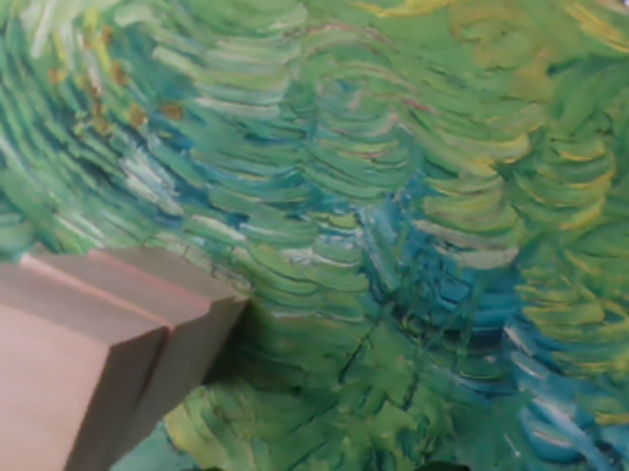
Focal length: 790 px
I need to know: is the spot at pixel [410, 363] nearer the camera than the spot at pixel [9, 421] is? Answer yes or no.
no

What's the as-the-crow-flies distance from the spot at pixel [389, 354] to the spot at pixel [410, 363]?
13 mm

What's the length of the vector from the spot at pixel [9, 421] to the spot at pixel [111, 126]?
263 mm

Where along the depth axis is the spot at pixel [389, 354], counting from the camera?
443 mm

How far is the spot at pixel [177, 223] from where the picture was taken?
453 mm

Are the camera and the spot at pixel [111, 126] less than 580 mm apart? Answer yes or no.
yes

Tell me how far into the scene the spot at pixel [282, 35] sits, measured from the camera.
455 mm

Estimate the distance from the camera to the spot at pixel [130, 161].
456 mm

